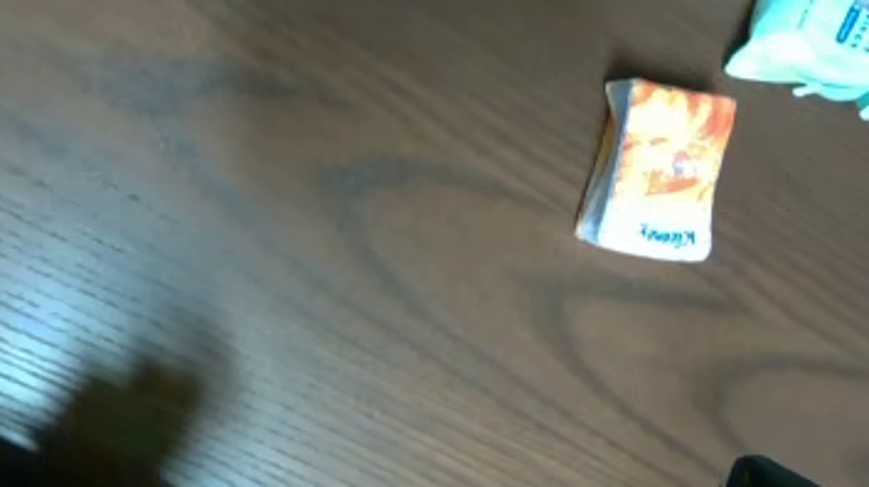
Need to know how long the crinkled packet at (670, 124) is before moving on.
0.070 m

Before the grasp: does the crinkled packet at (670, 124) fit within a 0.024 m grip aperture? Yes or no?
no

